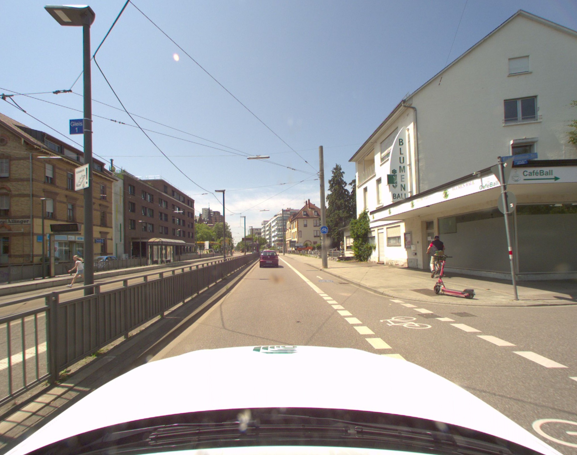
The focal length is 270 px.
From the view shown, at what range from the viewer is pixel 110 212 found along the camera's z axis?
125ft

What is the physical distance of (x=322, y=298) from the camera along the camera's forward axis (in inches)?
323

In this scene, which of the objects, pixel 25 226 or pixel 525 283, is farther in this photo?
pixel 25 226

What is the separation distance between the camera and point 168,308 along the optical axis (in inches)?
230

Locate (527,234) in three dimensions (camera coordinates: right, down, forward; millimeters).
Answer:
(8415, 265, 10141)

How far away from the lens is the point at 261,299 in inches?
319

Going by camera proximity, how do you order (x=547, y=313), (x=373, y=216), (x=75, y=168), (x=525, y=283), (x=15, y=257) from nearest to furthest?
(x=75, y=168) → (x=547, y=313) → (x=525, y=283) → (x=373, y=216) → (x=15, y=257)

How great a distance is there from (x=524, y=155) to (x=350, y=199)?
1587 inches

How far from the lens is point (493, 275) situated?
11.0 m

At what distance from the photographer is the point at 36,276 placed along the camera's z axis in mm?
14599

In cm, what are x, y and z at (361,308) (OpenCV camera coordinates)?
(177, 197, 666)

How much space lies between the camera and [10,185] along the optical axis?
82.6 ft

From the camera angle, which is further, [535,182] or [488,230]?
[488,230]

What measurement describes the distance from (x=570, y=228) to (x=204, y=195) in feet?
61.1

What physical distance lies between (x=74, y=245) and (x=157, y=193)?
83.7ft

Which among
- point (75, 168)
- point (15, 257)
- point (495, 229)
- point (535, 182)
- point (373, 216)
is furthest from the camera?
point (15, 257)

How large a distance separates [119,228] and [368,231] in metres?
37.4

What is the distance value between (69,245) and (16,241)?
5.62 meters

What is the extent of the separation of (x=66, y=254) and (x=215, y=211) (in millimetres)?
21986

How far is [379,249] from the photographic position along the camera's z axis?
72.6 ft

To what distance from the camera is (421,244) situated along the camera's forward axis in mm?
16055

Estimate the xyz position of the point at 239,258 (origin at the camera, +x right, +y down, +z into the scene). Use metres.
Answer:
(-3.69, 2.29, 19.78)
